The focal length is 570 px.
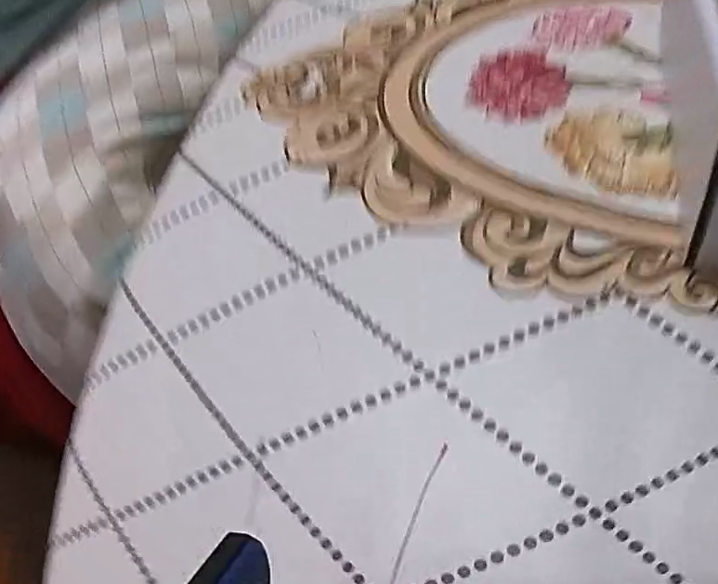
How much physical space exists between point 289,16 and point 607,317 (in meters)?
0.259

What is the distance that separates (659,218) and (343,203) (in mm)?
115

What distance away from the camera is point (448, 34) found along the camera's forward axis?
256mm

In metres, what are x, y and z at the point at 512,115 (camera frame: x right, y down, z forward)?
(0.058, -0.072, 0.215)

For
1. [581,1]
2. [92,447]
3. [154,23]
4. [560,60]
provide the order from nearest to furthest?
[92,447], [560,60], [581,1], [154,23]

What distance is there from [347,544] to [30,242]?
235mm

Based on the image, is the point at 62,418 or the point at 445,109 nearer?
the point at 445,109

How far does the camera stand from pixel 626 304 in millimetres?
161

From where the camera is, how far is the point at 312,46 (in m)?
0.284

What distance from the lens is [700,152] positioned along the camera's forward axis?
13.4 centimetres

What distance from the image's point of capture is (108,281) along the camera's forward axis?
27.6 cm

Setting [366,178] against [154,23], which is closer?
[366,178]

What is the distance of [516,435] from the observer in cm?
15.2

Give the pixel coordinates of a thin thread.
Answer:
(396,570)

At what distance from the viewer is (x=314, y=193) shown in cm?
22.4

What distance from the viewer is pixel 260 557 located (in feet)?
0.355

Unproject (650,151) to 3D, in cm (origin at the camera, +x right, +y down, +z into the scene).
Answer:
(10.4, -5.6, 18.7)

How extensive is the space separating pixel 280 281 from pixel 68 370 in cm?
18.2
